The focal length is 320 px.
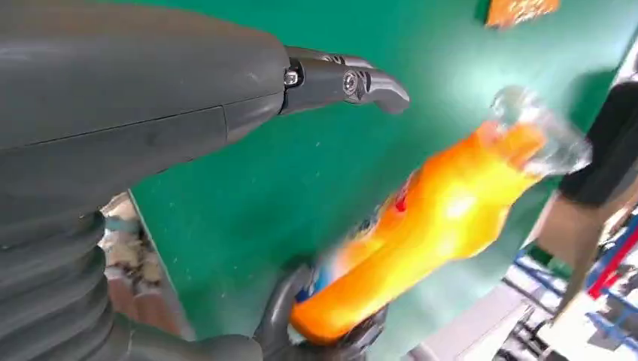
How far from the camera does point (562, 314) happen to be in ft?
2.535

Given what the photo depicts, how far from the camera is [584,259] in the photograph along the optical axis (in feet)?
2.715

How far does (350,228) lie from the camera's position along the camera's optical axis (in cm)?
38.0

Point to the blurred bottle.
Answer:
[429, 226]

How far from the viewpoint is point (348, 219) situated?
1.209 feet

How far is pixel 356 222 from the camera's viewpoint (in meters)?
0.381

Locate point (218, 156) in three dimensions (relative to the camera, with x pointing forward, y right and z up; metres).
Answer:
(0.239, -0.079, 0.019)

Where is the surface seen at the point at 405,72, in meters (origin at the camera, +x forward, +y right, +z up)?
(0.303, 0.077, 0.104)

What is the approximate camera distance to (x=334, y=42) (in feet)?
0.804

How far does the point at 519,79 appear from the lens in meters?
0.420

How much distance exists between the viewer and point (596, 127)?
657 mm
